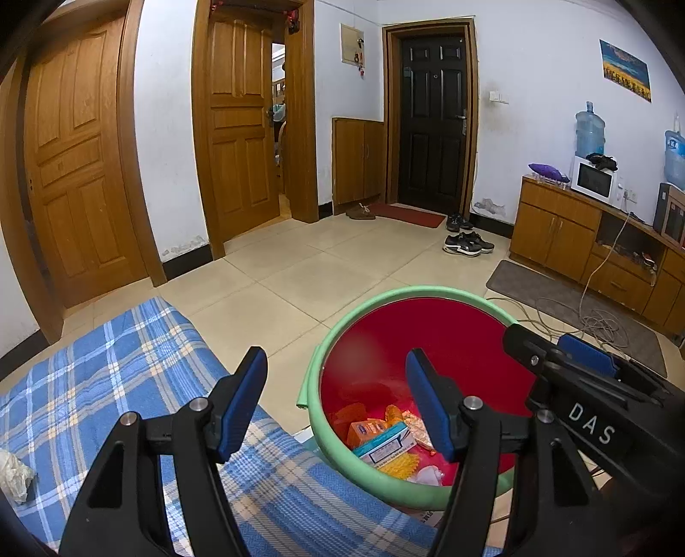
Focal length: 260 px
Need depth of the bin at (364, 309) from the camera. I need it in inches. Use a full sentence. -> From where the picture was taken, the bin at (364, 309) is about 11.4 inches away.
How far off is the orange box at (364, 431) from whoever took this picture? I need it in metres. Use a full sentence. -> The orange box at (364, 431) is at a depth of 0.339 metres.
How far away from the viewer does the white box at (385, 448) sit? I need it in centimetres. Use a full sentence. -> In camera coordinates, the white box at (385, 448) has a depth of 30.8 centimetres.
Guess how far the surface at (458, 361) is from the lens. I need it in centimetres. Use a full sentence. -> The camera is separated from the surface at (458, 361) by 32.2 centimetres.
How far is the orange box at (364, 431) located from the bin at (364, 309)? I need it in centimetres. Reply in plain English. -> Straight-line distance, the orange box at (364, 431) to the bin at (364, 309): 19.3 centimetres.
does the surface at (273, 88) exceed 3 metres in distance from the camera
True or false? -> false
